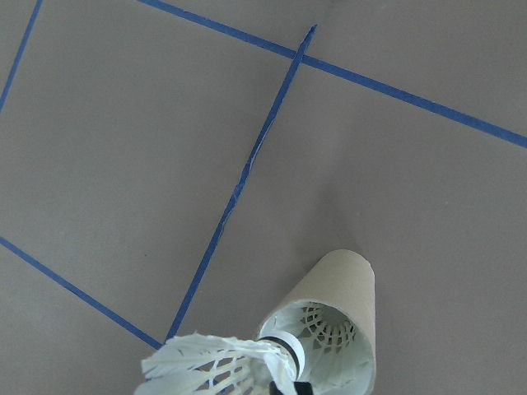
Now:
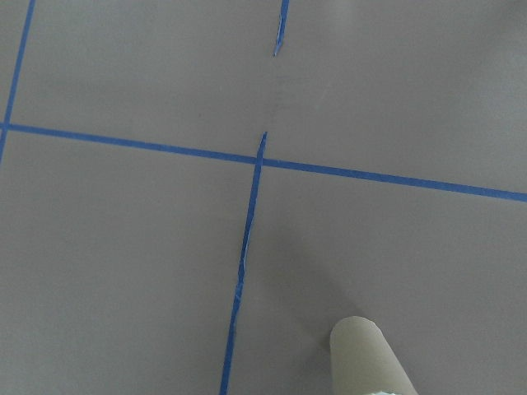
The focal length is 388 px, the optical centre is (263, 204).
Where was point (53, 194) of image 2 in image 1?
[83, 45]
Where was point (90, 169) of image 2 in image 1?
[124, 26]
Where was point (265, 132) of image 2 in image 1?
[315, 25]
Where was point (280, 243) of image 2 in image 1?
[295, 152]
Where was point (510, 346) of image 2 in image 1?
[515, 333]
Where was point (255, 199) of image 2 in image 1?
[282, 98]
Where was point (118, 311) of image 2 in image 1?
[118, 179]
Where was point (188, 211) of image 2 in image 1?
[210, 94]
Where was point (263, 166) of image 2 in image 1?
[301, 63]
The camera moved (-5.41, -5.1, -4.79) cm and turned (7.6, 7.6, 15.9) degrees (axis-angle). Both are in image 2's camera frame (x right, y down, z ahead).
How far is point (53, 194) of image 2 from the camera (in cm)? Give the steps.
In image 1: (83, 45)
Lens distortion: small
With the camera's turn undone = (83, 45) rotated by (-7.6, -7.6, -15.9) degrees = (-8, 156)
Shift in x = -8 - 53 = -61 px
Pixels from centre = -8 - 263 = -271 px
Depth = (focal length * move right - pixels from centre * move ahead) / shift = (388 * (-5.41) - (-271) * (-4.79)) / (-61) = (-2099.08 - 1298.09) / (-61) = -3397.17 / (-61) = 55.7 cm
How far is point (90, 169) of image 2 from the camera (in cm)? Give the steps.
In image 1: (124, 26)
Lens distortion: small
With the camera's turn undone = (124, 26) rotated by (-7.6, -7.6, -15.9) degrees = (33, 127)
Shift in x = 33 - 90 = -57 px
Pixels from centre = 33 - 263 = -230 px
Depth = (focal length * move right - pixels from centre * move ahead) / shift = (388 * (-5.41) - (-230) * (-4.79)) / (-57) = (-2099.08 - 1101.7) / (-57) = -3200.78 / (-57) = 56.2 cm
